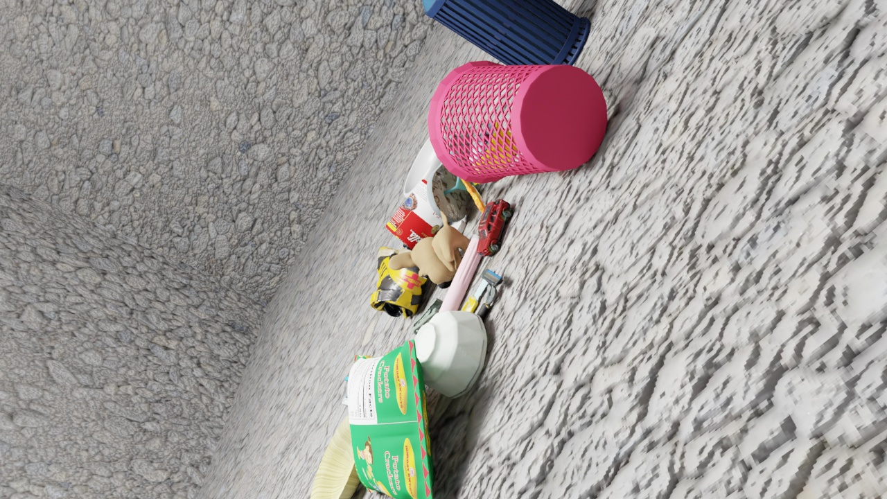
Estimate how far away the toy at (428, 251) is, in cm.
103.7
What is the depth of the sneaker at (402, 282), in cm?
119.9
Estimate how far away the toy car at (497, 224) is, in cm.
95.6
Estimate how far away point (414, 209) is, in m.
1.173
